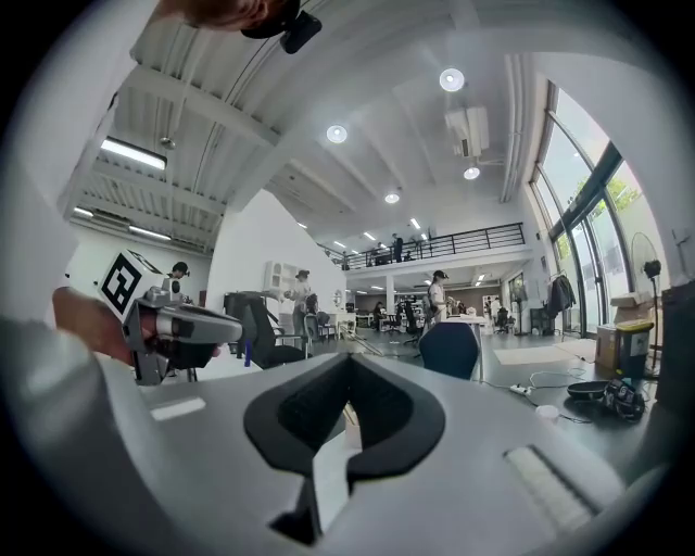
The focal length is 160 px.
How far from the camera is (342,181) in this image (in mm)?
6368

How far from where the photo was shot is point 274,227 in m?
3.706

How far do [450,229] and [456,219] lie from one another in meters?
0.481

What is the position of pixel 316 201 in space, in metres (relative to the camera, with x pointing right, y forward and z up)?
(-1.721, 7.355, 3.449)

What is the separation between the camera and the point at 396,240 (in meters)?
7.138

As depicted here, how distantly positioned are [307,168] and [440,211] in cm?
555.1

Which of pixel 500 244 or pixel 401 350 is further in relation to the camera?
pixel 500 244

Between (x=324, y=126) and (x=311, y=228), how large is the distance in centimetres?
845.8

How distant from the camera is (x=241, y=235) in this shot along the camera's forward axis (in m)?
2.893

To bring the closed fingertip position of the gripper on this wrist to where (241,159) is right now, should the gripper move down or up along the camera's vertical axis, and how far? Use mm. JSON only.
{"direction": "up", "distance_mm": 1472}

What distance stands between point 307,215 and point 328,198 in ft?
6.893

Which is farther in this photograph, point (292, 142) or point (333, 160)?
point (333, 160)

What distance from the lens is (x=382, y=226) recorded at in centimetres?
758.2

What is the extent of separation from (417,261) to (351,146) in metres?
4.736

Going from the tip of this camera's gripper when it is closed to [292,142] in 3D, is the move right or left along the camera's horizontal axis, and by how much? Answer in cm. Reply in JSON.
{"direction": "left", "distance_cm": 54.8}

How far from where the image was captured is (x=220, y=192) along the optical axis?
2.106 metres

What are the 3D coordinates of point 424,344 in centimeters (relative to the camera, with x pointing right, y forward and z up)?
(56.2, 116.4, -56.2)

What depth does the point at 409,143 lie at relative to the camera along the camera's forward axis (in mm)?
4350

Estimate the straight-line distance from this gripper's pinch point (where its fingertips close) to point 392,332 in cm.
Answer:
617.9

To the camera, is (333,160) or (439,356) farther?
(333,160)

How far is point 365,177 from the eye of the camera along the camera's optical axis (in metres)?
6.106

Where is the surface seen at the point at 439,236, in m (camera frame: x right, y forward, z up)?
(3.401, 5.886, 1.458)

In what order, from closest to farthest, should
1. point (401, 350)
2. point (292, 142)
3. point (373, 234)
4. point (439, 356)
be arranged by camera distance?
point (439, 356), point (292, 142), point (401, 350), point (373, 234)

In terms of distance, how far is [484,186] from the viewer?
15.716 feet

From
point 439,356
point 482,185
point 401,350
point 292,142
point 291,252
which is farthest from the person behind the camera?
point 482,185

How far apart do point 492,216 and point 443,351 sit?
6284 millimetres

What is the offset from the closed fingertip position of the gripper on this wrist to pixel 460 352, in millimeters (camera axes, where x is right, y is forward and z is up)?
(779, 864, -511)
